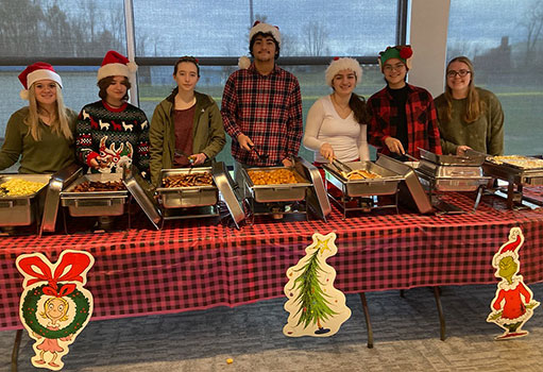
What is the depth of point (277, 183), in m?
1.957
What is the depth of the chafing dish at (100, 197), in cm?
184.8
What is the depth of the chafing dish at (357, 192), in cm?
206.6
